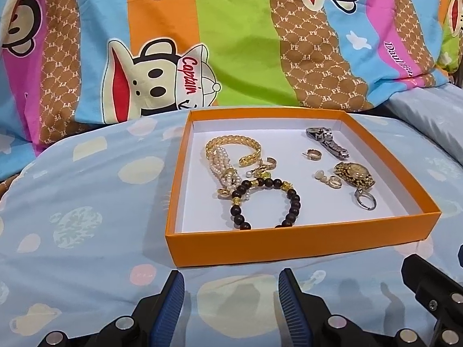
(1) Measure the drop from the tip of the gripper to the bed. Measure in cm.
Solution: 2.2 centimetres
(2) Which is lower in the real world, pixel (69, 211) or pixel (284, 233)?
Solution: pixel (69, 211)
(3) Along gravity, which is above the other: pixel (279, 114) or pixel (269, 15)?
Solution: pixel (269, 15)
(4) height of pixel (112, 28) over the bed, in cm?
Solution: 15.5 centimetres
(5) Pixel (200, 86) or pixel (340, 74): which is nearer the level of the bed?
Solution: pixel (200, 86)
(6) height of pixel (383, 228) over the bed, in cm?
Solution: 2.3 centimetres
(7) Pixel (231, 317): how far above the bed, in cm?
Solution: 0.0 centimetres
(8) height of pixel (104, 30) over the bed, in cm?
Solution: 15.4 centimetres
